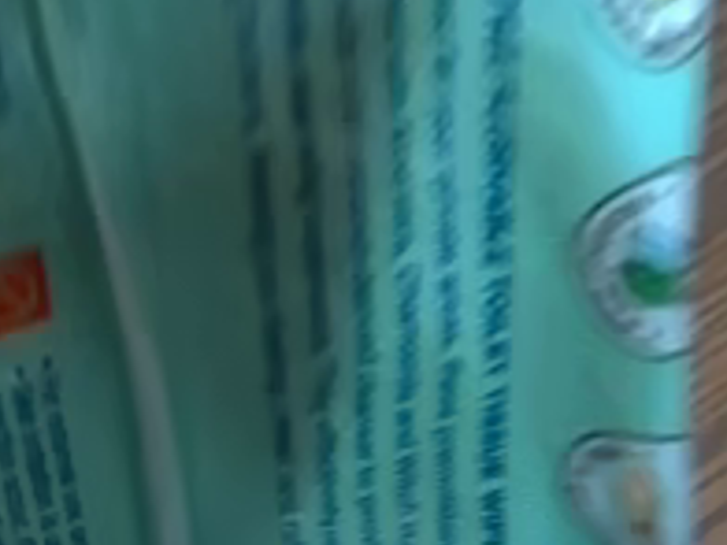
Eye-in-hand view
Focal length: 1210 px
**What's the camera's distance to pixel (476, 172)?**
about 79 millimeters

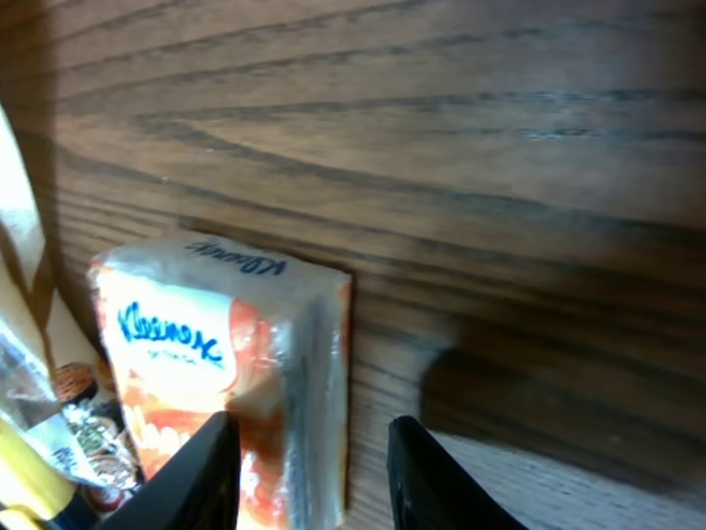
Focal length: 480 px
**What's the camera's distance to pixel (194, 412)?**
about 101 millimeters

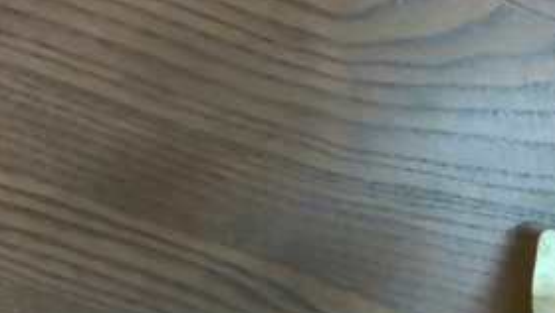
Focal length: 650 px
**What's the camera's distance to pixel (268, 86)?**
about 255 millimeters

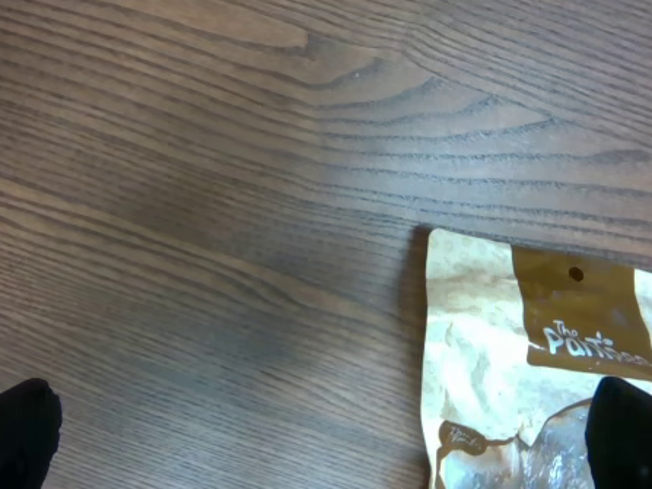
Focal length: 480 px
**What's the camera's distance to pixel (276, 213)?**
about 251 millimeters

